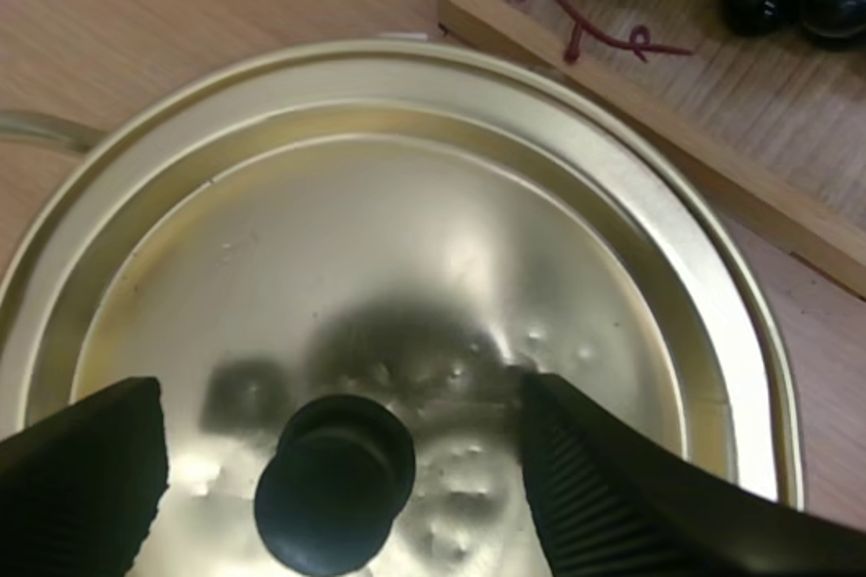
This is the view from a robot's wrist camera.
How long is the knob, measured along its longest visible side?
Answer:
0.03 m
How wide does the hand have to open to take the knob?
Answer:
0.02 m
Which one's further back, the lid or the knob?
Answer:
the lid
Judging from the image, how far is the lid @ (366, 246) from the knob @ (334, 486)?
Answer:
0.05 m
